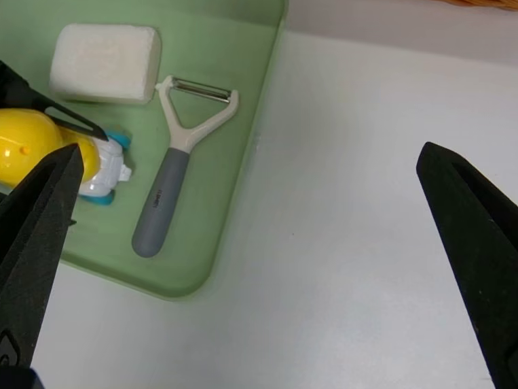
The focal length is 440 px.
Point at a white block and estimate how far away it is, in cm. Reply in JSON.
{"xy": [105, 63], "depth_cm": 34.8}
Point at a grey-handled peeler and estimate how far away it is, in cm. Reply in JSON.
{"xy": [173, 174], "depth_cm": 33.3}
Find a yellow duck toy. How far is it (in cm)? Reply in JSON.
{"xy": [10, 145], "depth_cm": 26.0}
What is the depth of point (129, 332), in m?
0.34
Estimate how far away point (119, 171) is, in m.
0.34
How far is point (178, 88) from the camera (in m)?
0.36
